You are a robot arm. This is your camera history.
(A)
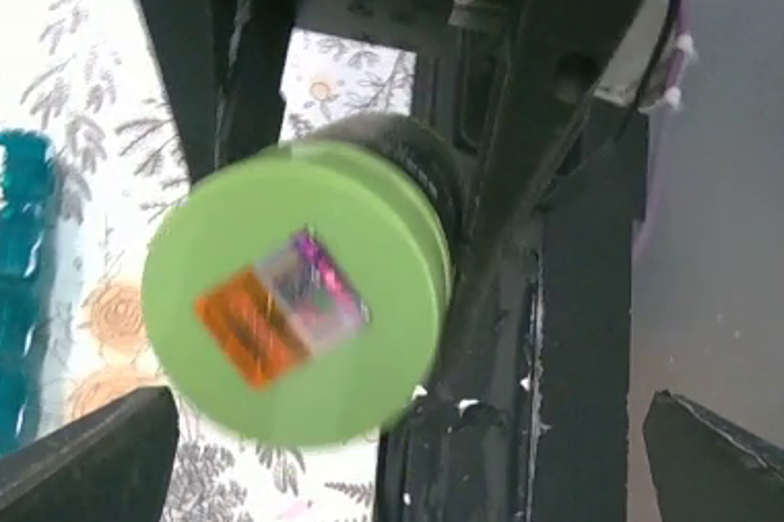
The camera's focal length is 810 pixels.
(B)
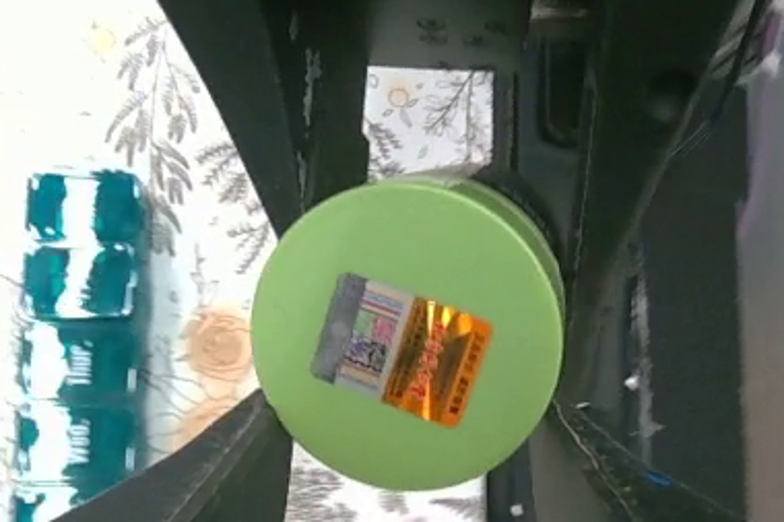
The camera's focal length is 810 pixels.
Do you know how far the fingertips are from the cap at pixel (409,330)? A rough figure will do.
1 in.
